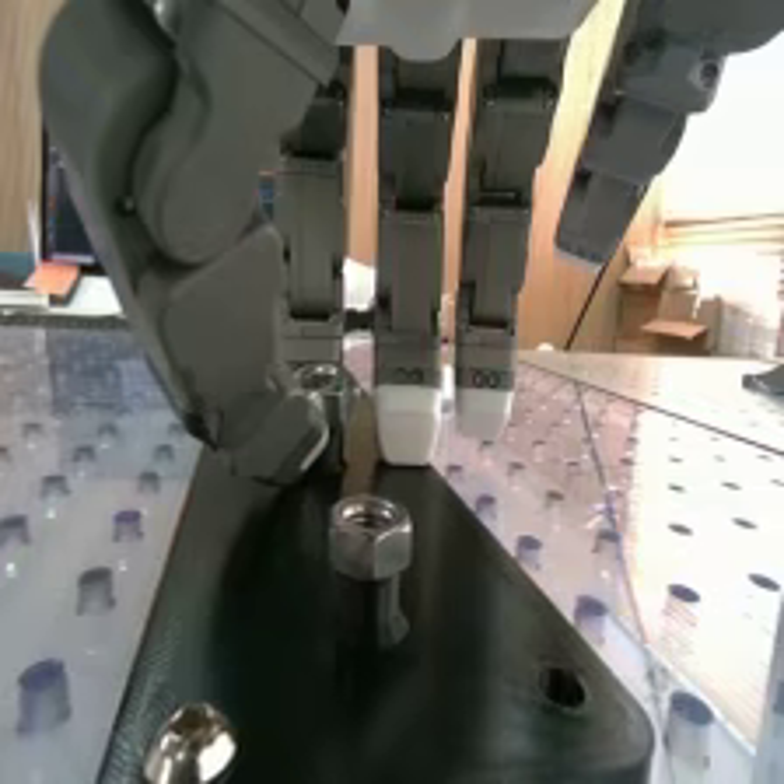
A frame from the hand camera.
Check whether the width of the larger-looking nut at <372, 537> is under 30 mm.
yes

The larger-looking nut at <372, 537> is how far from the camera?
Around 0.071 m.

